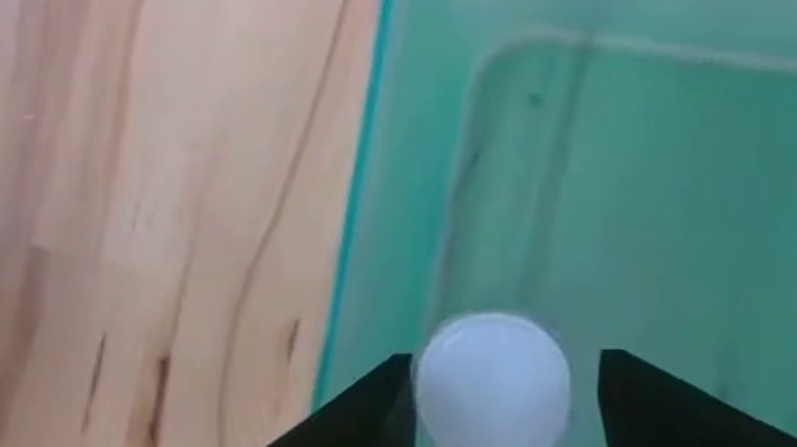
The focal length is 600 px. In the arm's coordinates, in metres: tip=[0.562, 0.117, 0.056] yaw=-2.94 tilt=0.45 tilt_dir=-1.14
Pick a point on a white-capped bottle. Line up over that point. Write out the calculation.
White-capped bottle: at (492, 390)
Where the gripper would land: (504, 378)
Error right in the picture ~ -0.002 m
Error up in the picture ~ -0.002 m
Picture right, in the arm's axes = (cos(yaw), sin(yaw)) = (cos(-2.94), sin(-2.94)) = (-0.980, -0.200)
Picture up, in the arm's axes = (-sin(yaw), cos(yaw)) = (0.200, -0.980)
Move = error right * picture right + error up * picture up = -0.002 * (-0.980, -0.200) + (-0.002) * (0.200, -0.980) = (0.002, 0.002) m
Target = tip + move = (0.562, 0.117) + (0.002, 0.002) = (0.564, 0.119) m
Length of the move = sqrt(0.002**2 + 0.002**2) = 0.003 m
Lined up already (within 0.02 m)? 0.003 < 0.02, so yes
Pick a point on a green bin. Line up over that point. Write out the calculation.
Green bin: at (685, 177)
Where the gripper would land: (504, 378)
Error right in the picture ~ 0.047 m
Error up in the picture ~ 0.049 m
Picture right, in the arm's axes = (cos(yaw), sin(yaw)) = (cos(-2.94), sin(-2.94)) = (-0.980, -0.200)
Picture up, in the arm's axes = (-sin(yaw), cos(yaw)) = (0.200, -0.980)
Move = error right * picture right + error up * picture up = 0.047 * (-0.980, -0.200) + 0.049 * (0.200, -0.980) = (-0.036, -0.057) m
Target = tip + move = (0.562, 0.117) + (-0.036, -0.057) = (0.526, 0.060) m
Length of the move = sqrt((-0.036)**2 + (-0.057)**2) = 0.067 m
Lined up already (within 0.02 m)? 0.067 >= 0.02, so no
